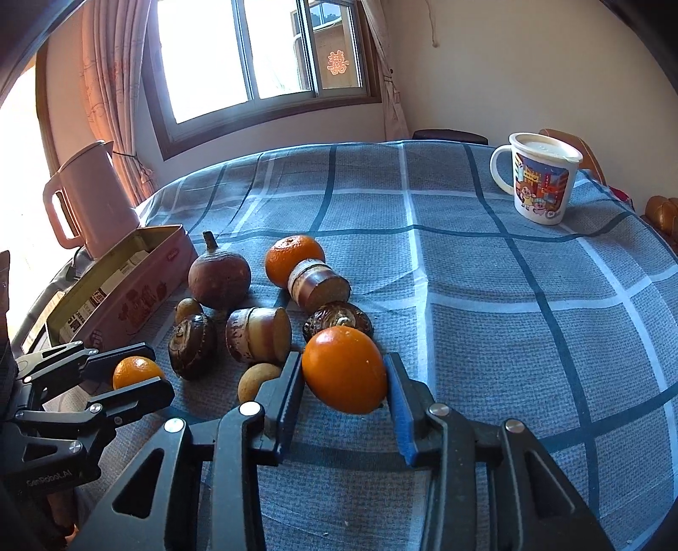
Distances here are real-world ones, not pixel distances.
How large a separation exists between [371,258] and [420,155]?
0.214 metres

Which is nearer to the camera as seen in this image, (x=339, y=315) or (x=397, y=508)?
(x=397, y=508)

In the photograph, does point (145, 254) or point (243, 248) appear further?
point (145, 254)

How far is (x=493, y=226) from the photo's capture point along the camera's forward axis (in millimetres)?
241

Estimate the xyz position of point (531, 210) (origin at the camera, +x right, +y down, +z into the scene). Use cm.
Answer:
(22.8, -9.8, 24.1)

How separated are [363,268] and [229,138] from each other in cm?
130.6

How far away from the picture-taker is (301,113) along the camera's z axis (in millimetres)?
1344

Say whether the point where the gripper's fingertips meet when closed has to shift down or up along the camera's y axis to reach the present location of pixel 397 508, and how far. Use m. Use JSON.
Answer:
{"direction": "down", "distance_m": 0.058}

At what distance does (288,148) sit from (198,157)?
95.9 cm

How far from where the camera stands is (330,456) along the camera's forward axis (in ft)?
0.353

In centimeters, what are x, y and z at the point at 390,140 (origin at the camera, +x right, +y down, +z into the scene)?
(43.1, -135.9, 202.7)

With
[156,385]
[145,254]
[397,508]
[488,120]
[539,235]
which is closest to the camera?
[397,508]

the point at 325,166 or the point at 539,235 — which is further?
the point at 325,166

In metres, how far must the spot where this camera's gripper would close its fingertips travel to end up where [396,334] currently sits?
0.043

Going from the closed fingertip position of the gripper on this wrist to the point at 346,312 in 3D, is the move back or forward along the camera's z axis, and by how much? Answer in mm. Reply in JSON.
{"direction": "forward", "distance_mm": 21}

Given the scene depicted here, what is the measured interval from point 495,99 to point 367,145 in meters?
2.110

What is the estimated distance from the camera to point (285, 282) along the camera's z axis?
19.0 cm

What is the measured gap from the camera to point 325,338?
4.27 inches

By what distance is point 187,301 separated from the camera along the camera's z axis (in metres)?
0.174

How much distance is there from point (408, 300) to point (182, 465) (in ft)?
0.520

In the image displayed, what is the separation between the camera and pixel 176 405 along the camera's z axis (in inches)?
5.25

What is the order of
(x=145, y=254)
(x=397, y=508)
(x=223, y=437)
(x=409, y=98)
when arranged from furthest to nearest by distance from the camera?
1. (x=409, y=98)
2. (x=145, y=254)
3. (x=397, y=508)
4. (x=223, y=437)

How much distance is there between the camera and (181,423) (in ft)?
0.211

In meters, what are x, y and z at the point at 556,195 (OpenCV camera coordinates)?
(0.244, -0.110, 0.205)

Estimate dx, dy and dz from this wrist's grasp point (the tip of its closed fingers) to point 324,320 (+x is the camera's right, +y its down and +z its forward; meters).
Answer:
(-0.011, -0.020, 0.019)

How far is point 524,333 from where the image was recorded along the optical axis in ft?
0.466

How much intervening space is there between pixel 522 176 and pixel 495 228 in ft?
0.263
